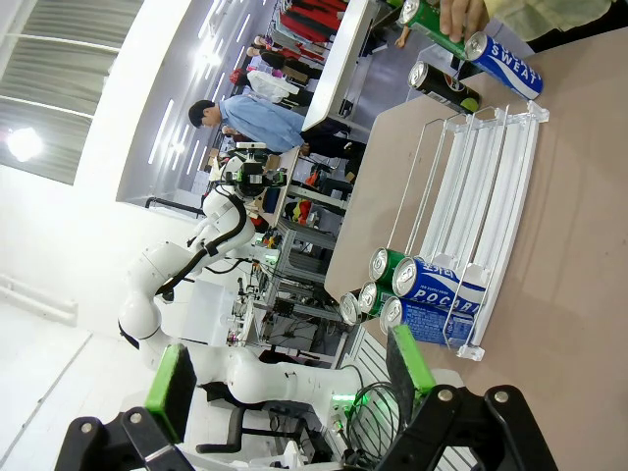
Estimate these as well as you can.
The camera depth at the spot at (535, 99) is 55 centimeters.
The actual distance between the spot at (455, 261) and the spot at (535, 99) is close to 36 centimeters.
The estimated distance from the spot at (312, 392) to the spot at (428, 166) is 76 centimeters.
The z-distance from the camera to the spot at (428, 166) is 89 centimeters.
The segment joining the spot at (22, 340) and the spot at (112, 368) has a length of 122 centimeters.
Of the spot at (95, 399) and the spot at (312, 392), the shallower in depth is the spot at (312, 392).
Looking at the spot at (455, 261) and the spot at (112, 368), the one further back is the spot at (112, 368).
In camera coordinates, the spot at (22, 340) has a depth of 313 centimeters.
